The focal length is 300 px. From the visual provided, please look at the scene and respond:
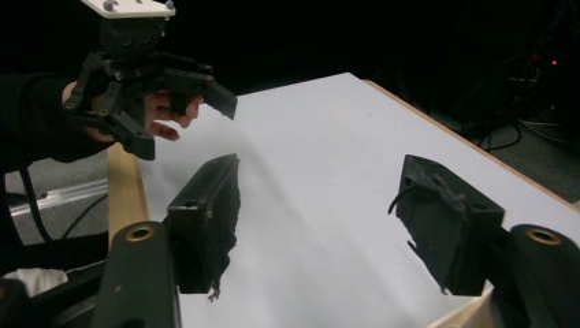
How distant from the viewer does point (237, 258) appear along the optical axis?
33.3 cm

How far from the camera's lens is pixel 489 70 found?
4.464 ft

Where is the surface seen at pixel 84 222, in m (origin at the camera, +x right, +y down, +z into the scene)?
(-0.807, 0.230, 1.160)

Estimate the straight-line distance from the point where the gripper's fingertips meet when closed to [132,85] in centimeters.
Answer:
22.9

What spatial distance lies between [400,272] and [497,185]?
22.7cm

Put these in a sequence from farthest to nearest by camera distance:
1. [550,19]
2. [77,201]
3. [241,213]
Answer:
1. [550,19]
2. [77,201]
3. [241,213]

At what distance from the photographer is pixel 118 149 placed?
51.6 centimetres

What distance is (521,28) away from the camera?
4.124ft

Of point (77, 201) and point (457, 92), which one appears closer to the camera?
point (77, 201)

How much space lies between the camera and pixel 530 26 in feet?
4.09

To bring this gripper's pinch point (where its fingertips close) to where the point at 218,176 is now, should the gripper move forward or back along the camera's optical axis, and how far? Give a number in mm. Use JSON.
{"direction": "back", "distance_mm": 31}

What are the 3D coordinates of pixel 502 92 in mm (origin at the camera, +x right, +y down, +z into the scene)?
(1078, -361, 1491)

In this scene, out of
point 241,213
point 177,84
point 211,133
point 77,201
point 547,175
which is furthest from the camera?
point 547,175

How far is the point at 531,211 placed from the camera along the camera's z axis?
0.39 meters

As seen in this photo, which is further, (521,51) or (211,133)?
(521,51)

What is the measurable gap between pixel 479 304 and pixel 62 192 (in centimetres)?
151.3

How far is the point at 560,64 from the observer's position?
1.60 m

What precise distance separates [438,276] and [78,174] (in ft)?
5.32

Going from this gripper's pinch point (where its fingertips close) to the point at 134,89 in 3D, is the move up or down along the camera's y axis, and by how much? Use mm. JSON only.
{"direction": "up", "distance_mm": 74}

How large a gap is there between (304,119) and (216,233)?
49.5cm

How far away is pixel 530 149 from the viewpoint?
60.85 inches

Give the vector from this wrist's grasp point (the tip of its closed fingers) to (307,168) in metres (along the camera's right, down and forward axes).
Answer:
(0.018, 0.001, 0.340)

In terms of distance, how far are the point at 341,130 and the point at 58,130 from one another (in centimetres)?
40.3

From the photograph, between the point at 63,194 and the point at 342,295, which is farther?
the point at 63,194

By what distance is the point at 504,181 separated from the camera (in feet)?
1.42

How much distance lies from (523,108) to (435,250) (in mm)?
2023

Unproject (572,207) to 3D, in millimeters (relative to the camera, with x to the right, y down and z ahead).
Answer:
(378, 58, 395)
